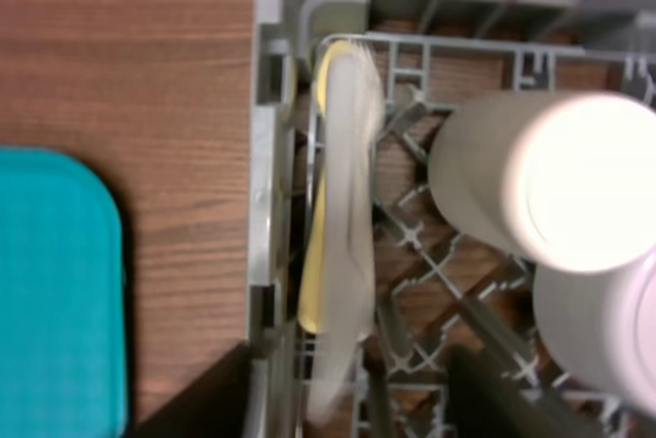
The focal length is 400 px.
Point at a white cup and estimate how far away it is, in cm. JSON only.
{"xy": [555, 164], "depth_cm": 12.1}
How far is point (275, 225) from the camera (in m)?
0.15
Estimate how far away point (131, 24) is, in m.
0.24
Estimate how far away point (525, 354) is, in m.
0.17
